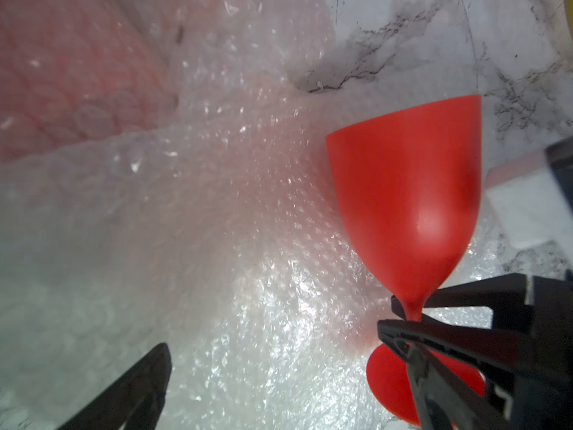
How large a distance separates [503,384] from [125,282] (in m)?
0.203

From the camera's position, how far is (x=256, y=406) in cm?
18.1

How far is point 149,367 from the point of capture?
85mm

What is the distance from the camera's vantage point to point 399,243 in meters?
0.129

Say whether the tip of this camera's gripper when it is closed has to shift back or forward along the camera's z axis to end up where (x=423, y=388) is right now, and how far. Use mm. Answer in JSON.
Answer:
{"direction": "back", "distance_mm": 18}

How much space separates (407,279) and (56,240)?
0.200 m

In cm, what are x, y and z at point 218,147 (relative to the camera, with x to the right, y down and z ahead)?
(-4.4, -4.2, 15.8)

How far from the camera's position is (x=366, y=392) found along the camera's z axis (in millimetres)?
216

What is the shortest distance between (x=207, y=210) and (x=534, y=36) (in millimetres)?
380

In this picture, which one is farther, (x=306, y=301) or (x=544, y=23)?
(x=544, y=23)

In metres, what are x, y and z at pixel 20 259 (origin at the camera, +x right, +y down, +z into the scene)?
(-0.146, 0.023, 0.129)

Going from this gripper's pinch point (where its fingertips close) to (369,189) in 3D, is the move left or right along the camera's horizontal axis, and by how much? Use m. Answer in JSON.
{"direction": "right", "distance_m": 0.046}

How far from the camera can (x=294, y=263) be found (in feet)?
0.597

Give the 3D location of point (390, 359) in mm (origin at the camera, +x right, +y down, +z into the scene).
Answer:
(72, 94, 167)

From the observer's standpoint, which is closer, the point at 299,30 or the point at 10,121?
the point at 10,121

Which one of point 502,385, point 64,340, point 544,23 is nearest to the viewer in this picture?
point 502,385

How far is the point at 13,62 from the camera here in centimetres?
12.3

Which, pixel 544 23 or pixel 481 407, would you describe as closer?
pixel 481 407

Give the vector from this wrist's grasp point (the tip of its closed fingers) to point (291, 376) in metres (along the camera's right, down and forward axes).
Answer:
(0.005, 0.068, 0.095)

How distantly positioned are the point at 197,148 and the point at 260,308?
0.372 feet

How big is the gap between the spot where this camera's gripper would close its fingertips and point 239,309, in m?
0.084

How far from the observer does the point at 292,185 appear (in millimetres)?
177

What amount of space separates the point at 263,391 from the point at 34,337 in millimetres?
148

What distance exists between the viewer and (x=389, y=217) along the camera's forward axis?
0.418 ft

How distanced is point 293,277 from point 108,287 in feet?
0.396

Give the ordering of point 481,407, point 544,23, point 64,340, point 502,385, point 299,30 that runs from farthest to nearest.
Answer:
1. point 544,23
2. point 299,30
3. point 64,340
4. point 502,385
5. point 481,407

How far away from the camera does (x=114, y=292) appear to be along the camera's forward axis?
14.6 centimetres
